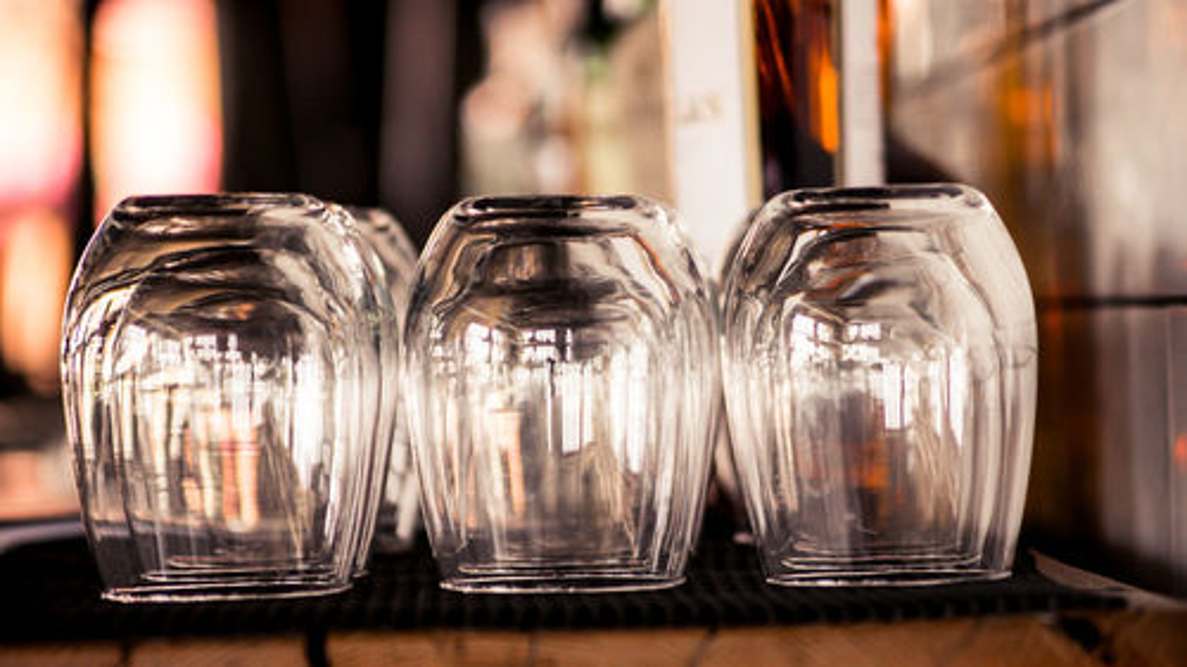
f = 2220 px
Operator: Could you tell me whether the clear glass tumbler at pixel <224, 395> would fit into a gap 12 centimetres wide?
[A] No
[B] Yes
Robot: B
